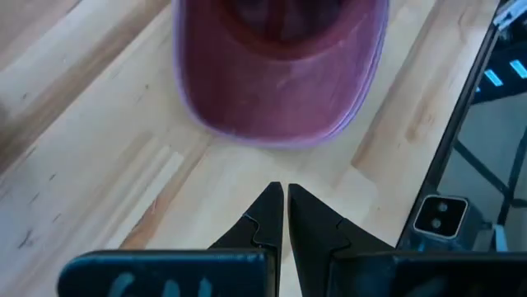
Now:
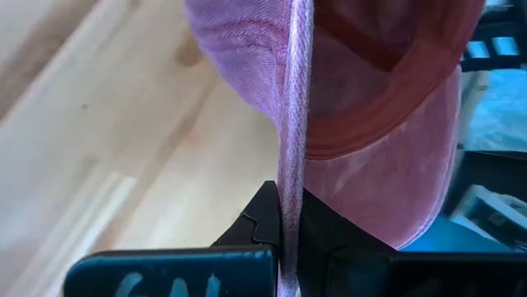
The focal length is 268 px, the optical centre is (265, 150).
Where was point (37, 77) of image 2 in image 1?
[114, 60]
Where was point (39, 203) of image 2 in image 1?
[98, 169]
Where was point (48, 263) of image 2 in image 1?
[97, 233]
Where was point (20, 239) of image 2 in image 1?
[77, 203]
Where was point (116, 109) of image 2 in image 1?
[172, 89]
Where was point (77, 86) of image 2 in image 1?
[143, 68]
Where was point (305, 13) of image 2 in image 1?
out of view
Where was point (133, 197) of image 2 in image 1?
[181, 174]
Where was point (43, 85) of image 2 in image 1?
[117, 66]
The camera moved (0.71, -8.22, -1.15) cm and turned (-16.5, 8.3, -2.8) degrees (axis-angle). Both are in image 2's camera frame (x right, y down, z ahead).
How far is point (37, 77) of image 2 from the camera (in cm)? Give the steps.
Same point in image 1: (114, 60)
Lens distortion: small
Corrected for the turn = (114, 60) rotated by (16.5, -8.3, 2.8) degrees = (32, -67)
Disparity in y = -67 - 77 = -144 px
Pixels from centre = -67 - 150 = -217 px
Depth = (focal length * move down - pixels from centre * move ahead) / disparity = (268 * (-8.22) - (-217) * (-1.15)) / (-144) = (-2202.96 - 249.55) / (-144) = -2452.51 / (-144) = 17.0 cm
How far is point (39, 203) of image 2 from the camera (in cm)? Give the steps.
Same point in image 1: (98, 169)
Lens distortion: small
Corrected for the turn = (98, 169) rotated by (16.5, -8.3, 2.8) degrees = (33, 78)
Disparity in y = 78 - 203 = -125 px
Pixels from centre = 78 - 150 = -72 px
Depth = (focal length * move down - pixels from centre * move ahead) / disparity = (268 * (-8.22) - (-72) * (-1.15)) / (-125) = (-2202.96 - 82.8) / (-125) = -2285.76 / (-125) = 18.3 cm
